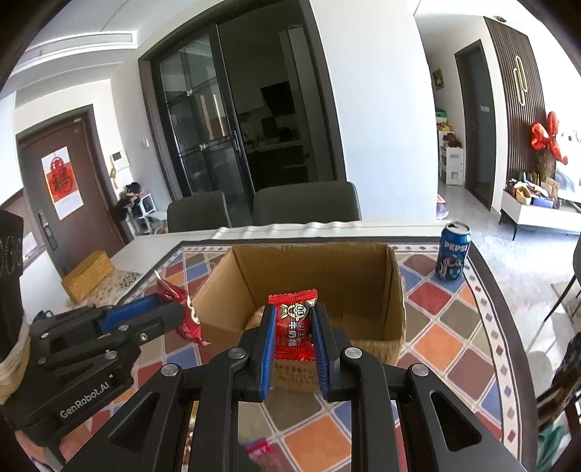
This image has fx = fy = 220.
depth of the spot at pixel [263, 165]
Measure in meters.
3.390m
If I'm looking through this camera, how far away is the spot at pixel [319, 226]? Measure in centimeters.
68.4cm
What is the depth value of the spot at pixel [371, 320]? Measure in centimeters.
33.7cm
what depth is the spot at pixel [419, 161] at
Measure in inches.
44.1in
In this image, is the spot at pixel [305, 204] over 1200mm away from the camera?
No
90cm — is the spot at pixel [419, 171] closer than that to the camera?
No
